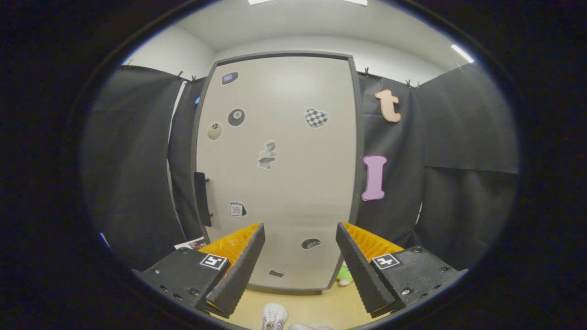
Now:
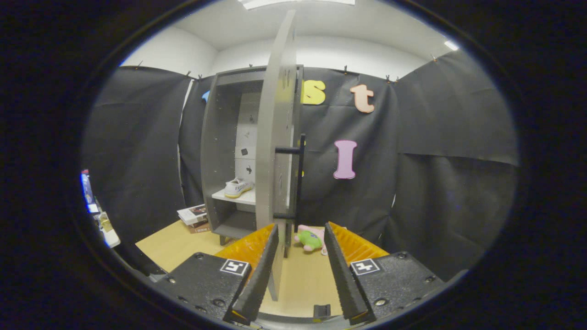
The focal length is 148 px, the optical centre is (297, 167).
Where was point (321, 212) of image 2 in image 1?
hidden
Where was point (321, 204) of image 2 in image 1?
hidden
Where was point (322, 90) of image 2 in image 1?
hidden
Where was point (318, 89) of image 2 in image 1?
hidden
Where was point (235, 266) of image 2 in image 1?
on the gripper
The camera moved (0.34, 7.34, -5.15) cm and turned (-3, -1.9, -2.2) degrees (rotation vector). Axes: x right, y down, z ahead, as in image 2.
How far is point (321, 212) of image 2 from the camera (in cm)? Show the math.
Match in image 1: hidden, so can't triangulate
Depth by eye ≈ 104.8 cm
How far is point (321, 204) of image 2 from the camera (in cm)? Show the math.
Match in image 1: hidden, so can't triangulate
Depth by eye ≈ 103.8 cm
